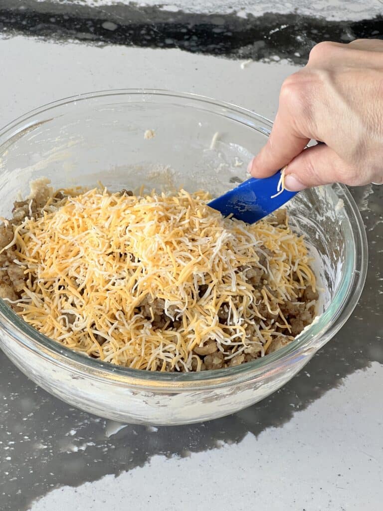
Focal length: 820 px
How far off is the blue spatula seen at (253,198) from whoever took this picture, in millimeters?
About 552 mm from the camera.
